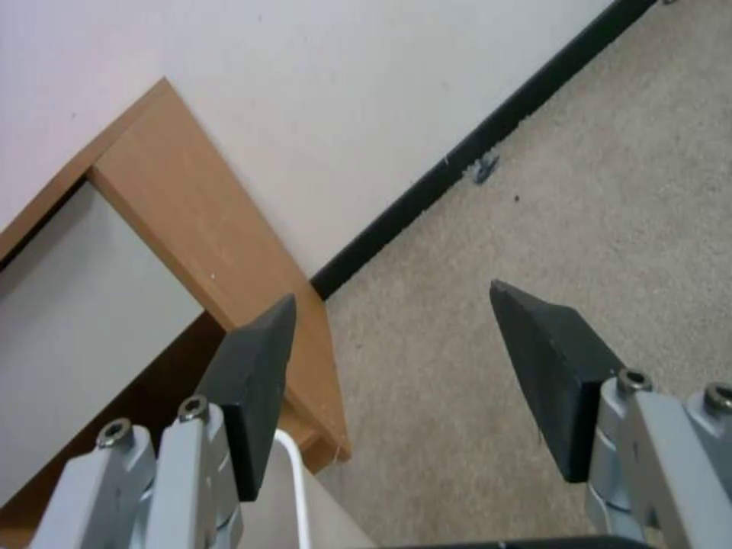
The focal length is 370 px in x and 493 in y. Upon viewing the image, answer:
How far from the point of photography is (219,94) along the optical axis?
0.664m

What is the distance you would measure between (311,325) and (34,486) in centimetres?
43.9

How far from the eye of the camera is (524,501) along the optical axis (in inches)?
16.41

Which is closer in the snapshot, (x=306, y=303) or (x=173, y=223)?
(x=173, y=223)

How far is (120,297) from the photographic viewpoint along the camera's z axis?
394 mm

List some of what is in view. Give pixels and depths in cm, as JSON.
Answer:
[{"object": "black skirting strip", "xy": [473, 148], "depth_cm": 83.7}]

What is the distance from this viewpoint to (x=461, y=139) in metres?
0.826

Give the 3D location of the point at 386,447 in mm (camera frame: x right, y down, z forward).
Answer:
(29, 196, 557)

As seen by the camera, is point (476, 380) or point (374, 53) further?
point (374, 53)

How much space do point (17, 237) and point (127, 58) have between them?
1.236ft

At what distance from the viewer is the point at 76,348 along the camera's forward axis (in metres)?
0.402

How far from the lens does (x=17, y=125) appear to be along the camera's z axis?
0.608m

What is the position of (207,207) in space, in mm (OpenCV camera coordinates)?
(-226, -70, 524)

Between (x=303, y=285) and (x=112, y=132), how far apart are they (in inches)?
16.45

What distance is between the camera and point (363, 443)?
23.06 inches

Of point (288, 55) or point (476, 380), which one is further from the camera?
point (288, 55)

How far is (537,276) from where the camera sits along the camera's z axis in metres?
0.582

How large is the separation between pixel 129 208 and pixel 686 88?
830 mm
